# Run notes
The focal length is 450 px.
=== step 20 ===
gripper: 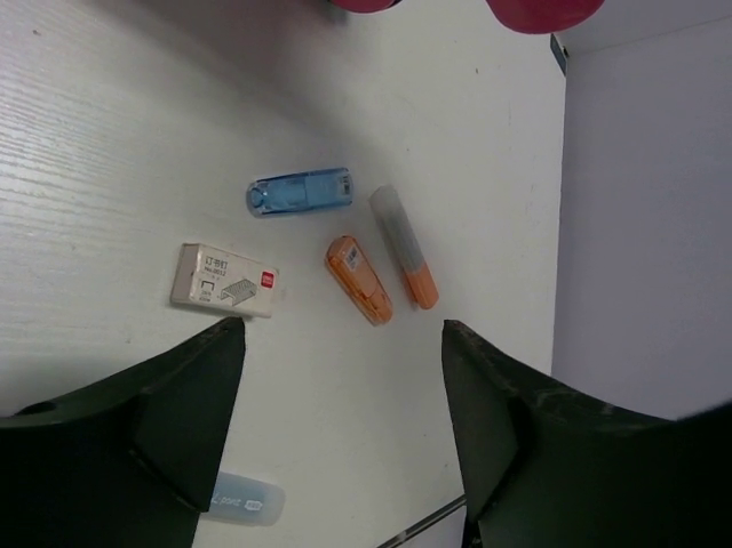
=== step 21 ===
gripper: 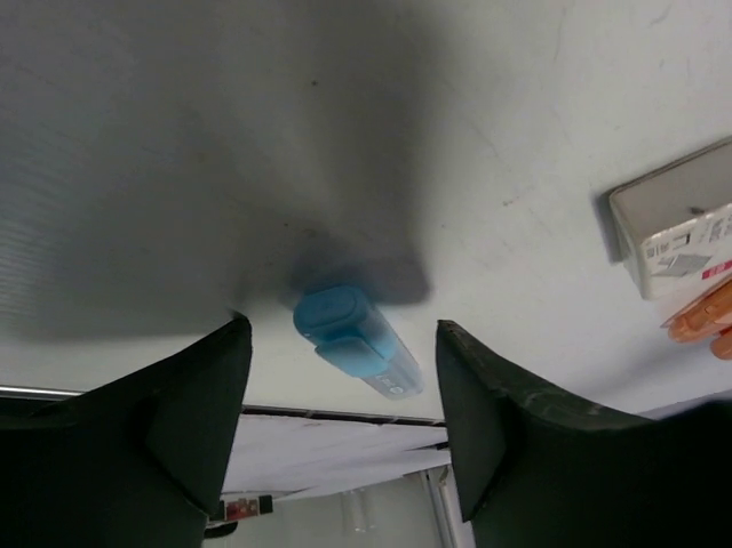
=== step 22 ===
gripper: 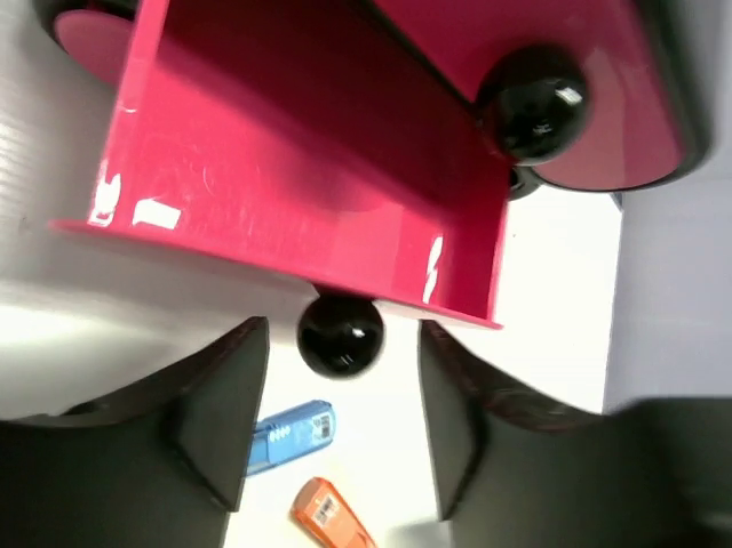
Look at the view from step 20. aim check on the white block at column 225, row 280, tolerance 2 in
No
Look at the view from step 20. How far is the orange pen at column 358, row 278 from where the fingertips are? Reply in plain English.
The distance separating the orange pen at column 358, row 278 from the fingertips is 6.9 in.
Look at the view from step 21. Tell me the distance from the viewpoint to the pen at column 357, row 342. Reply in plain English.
The camera sees the pen at column 357, row 342 at a depth of 5.5 in.
